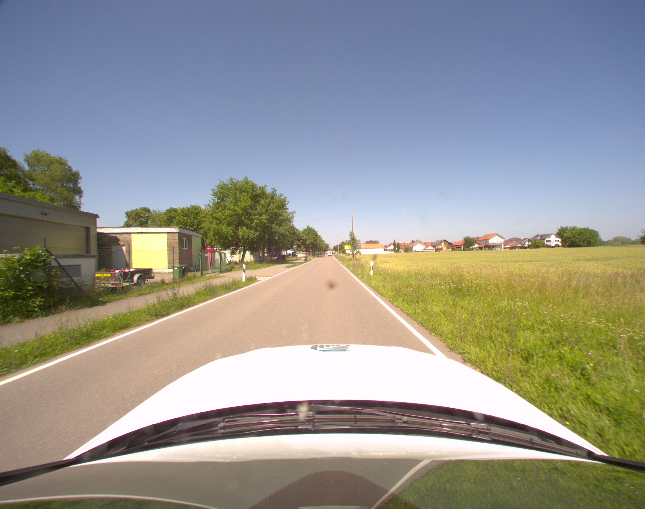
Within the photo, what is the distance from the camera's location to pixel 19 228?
12.9 m

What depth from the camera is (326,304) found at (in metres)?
7.24

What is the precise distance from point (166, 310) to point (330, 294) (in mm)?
5234

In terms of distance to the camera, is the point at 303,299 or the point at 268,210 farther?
the point at 268,210

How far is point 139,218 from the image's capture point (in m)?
63.2

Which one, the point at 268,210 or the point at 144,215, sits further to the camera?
the point at 144,215

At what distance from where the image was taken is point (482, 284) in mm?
7938

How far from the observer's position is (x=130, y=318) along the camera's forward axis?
560cm

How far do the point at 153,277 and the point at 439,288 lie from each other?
1354 cm

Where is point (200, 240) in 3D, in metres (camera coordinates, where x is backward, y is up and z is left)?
(-26.92, 1.40, 14.12)

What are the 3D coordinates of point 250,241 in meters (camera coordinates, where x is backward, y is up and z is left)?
(-38.42, 1.73, 12.09)

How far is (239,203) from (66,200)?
29030 mm

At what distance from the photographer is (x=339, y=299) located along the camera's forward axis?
809cm

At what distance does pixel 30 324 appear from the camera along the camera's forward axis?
18.8 ft

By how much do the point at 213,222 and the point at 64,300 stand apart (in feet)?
113

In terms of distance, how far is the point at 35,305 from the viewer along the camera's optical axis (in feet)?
20.9

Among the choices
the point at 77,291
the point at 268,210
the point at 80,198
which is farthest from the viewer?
the point at 80,198

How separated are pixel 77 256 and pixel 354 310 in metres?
9.38

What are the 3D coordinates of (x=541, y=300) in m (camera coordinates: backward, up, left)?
(-5.56, -1.07, -4.93)

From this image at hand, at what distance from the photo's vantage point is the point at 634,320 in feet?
12.4

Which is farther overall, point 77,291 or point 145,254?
point 145,254

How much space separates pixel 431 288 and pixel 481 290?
1.37 meters

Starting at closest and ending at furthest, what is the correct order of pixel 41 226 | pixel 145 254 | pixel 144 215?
pixel 41 226, pixel 145 254, pixel 144 215
